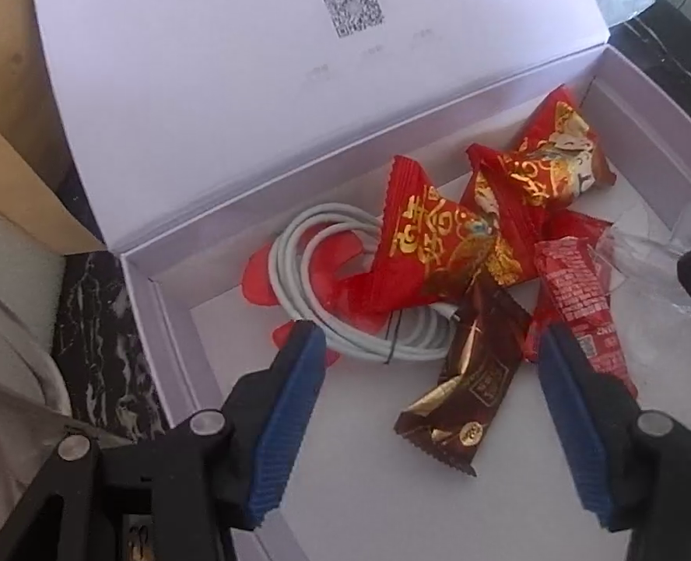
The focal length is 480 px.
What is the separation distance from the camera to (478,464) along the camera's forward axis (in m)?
0.166

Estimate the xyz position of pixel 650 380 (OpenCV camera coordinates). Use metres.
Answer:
(0.123, 0.047, 0.167)

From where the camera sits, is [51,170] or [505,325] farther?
[51,170]

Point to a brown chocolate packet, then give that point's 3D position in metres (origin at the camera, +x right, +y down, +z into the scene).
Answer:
(466, 385), at (0.039, 0.036, 0.155)

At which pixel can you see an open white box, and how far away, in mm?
(155,299), 164 mm

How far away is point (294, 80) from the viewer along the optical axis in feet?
0.494

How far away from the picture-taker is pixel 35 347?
0.163m

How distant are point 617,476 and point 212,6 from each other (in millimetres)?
172

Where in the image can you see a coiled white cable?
(304, 294)

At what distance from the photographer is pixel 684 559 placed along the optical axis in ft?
0.140

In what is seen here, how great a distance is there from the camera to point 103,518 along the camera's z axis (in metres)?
0.069

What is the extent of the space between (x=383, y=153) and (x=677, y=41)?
0.257 metres

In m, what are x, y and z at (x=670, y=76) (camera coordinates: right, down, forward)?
(0.204, -0.125, 0.231)

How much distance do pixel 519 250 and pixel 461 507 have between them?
10.3 centimetres

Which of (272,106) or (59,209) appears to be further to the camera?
(59,209)

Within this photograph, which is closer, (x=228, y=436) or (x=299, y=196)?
(x=228, y=436)

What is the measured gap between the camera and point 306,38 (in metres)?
0.148

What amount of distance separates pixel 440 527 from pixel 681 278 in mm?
121

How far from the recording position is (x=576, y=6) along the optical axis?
0.162 meters

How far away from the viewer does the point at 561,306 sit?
0.547 feet
